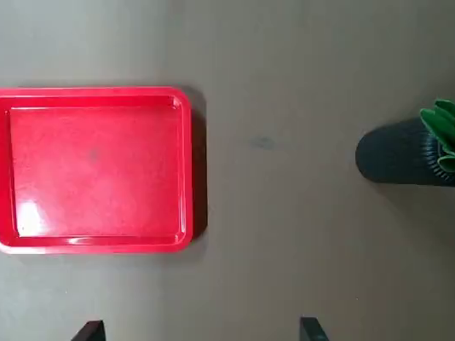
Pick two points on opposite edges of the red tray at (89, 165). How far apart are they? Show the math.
True span ≈ 26.1 cm
Edge pixels: (85, 89), (87, 252)
Apparent span = sqrt((87 - 85)^2 + (252 - 89)^2) = 163 px
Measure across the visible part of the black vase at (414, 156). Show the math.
True span ≈ 8.4 cm
Edge pixels: (413, 183), (416, 118)
Apparent span = sqrt((416 - 413)^2 + (183 - 118)^2) = 65 px
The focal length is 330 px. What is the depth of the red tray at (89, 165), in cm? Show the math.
Distance = focal length * true span / apparent span = 330 * 26.1 / 163 = 52.8 cm
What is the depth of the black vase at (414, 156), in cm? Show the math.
Distance = focal length * true span / apparent span = 330 * 8.4 / 65 = 42.6 cm
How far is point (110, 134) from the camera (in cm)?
54.9
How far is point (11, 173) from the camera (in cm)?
55.1
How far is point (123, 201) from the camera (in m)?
0.562
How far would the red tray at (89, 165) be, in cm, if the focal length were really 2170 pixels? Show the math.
Distance = focal length * true span / apparent span = 2170 * 26.1 / 163 = 347.5 cm
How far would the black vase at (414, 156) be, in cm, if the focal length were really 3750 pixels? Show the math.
Distance = focal length * true span / apparent span = 3750 * 8.4 / 65 = 484.6 cm
